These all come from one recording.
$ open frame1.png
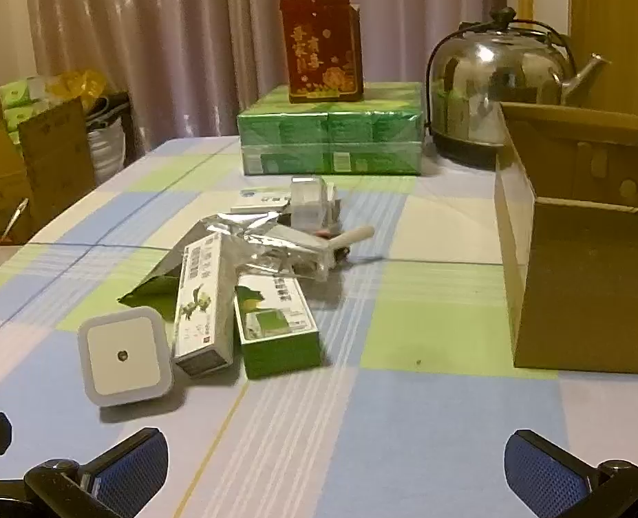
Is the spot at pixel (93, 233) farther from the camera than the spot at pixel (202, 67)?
No
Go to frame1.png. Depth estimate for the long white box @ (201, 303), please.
376 mm
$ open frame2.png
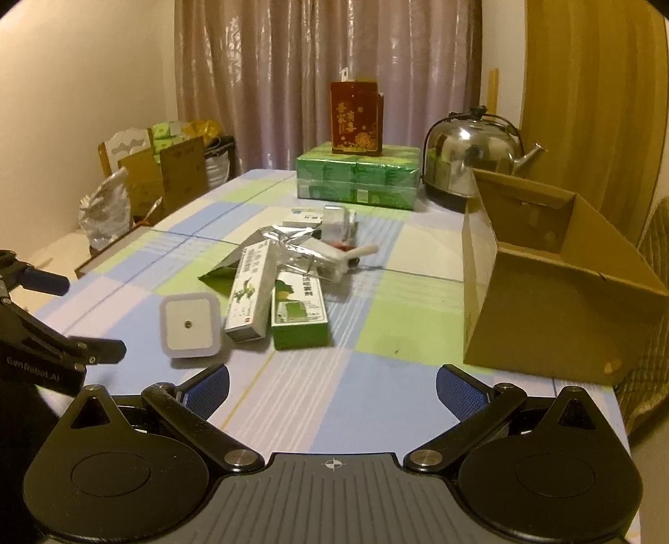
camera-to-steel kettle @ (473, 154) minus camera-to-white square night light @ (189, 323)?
319 mm
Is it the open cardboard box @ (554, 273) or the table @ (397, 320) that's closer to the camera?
The open cardboard box
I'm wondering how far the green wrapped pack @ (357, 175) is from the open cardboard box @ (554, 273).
480 mm
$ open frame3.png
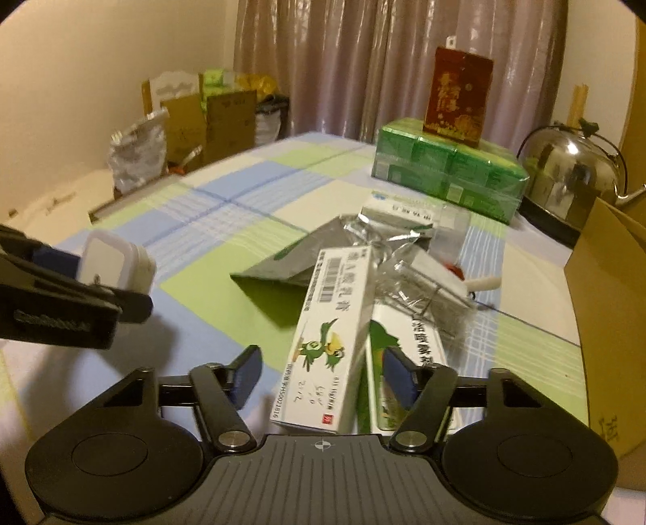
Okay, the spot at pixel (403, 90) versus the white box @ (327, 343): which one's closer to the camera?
The white box @ (327, 343)
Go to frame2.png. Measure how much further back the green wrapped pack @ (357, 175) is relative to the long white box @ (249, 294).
313 mm
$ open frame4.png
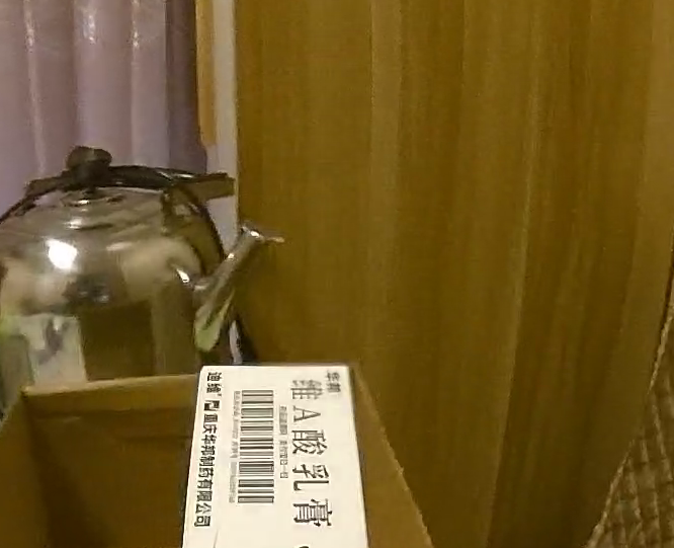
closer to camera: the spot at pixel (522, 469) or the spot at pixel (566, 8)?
The spot at pixel (566, 8)
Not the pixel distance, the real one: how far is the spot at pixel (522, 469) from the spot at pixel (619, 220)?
320 mm
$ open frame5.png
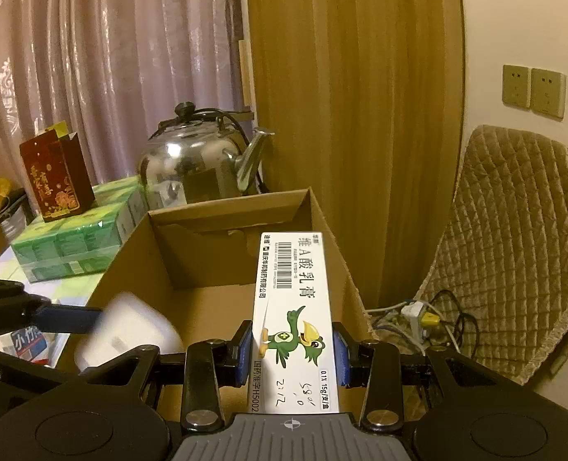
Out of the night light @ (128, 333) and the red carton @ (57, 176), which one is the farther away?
The red carton
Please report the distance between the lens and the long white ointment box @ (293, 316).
131 mm
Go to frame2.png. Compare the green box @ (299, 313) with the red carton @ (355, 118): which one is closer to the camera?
The green box
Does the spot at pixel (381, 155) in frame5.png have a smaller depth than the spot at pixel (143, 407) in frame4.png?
No
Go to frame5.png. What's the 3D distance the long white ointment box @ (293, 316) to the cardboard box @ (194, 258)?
294 mm
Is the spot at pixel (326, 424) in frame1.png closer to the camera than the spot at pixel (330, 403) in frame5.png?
No
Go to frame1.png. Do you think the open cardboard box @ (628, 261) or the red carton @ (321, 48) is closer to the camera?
The open cardboard box
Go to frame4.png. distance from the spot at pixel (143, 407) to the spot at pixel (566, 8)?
575 mm
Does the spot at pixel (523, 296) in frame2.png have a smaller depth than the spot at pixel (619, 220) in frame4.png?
Yes
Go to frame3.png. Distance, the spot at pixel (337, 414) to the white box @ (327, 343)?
40 mm
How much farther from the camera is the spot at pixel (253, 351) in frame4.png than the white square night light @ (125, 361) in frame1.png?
301 mm
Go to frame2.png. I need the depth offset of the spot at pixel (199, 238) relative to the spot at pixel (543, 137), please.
-94 mm
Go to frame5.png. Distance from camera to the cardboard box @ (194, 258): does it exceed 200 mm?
Yes
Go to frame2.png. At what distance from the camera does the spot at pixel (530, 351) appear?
257 mm
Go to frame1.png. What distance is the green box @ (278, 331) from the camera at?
358 mm
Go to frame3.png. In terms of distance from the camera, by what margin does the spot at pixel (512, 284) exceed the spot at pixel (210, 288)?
55 mm
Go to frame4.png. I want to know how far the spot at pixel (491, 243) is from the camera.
784 mm
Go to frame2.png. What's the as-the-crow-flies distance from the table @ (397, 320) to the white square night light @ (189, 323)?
225 mm
